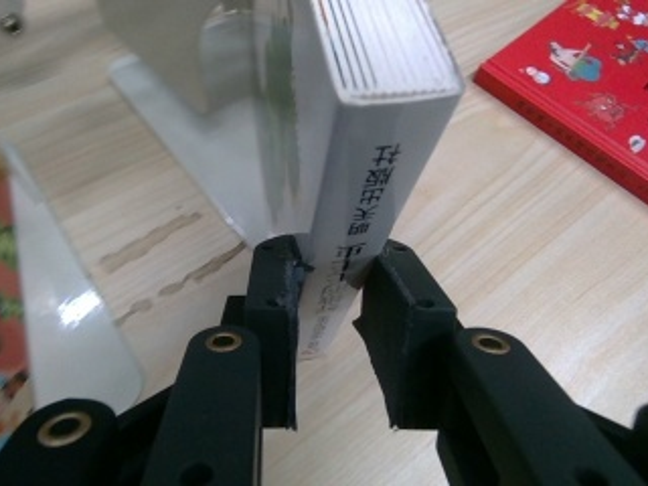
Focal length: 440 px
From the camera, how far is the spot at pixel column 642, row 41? 10.7 in.
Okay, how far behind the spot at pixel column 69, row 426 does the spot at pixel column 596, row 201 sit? 6.5 in.
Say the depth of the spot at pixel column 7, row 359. 5.3 in.
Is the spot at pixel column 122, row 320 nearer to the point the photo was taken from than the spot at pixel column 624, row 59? Yes.
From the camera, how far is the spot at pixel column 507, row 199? 8.5 in.
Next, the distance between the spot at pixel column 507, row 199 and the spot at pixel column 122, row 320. 7.0 in.
